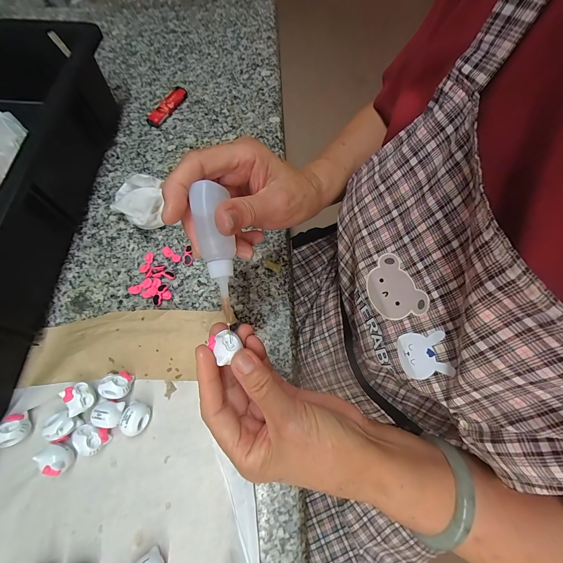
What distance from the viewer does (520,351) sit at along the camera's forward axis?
137 mm

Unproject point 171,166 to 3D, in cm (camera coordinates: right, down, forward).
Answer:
(-14.4, -15.0, 36.3)

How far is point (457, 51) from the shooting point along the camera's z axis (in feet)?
0.58

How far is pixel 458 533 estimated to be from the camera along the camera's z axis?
0.558 ft

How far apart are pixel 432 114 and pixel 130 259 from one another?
311 mm

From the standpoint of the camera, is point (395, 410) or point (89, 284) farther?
point (395, 410)

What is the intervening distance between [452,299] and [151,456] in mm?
271

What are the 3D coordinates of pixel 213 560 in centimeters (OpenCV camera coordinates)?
(-5.3, 21.7, 21.5)

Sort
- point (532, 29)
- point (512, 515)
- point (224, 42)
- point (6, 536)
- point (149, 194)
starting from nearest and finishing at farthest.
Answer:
point (532, 29) < point (512, 515) < point (6, 536) < point (149, 194) < point (224, 42)

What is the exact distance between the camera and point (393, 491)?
0.17 meters

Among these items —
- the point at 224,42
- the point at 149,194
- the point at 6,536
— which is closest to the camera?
the point at 6,536

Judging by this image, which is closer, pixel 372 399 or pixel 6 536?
pixel 6 536

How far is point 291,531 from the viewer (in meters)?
0.23

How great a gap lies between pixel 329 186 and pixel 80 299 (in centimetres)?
28.1

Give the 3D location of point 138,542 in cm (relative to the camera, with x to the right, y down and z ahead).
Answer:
(-11.3, 20.7, 21.9)

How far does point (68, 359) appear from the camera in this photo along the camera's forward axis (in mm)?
258

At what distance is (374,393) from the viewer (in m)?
0.34

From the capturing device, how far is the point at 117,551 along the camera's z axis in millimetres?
217

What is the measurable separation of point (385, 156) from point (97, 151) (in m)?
0.35

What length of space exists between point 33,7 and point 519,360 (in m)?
0.85

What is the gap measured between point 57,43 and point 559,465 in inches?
22.73

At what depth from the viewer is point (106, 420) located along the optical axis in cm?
23.4

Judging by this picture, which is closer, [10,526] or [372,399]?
[10,526]
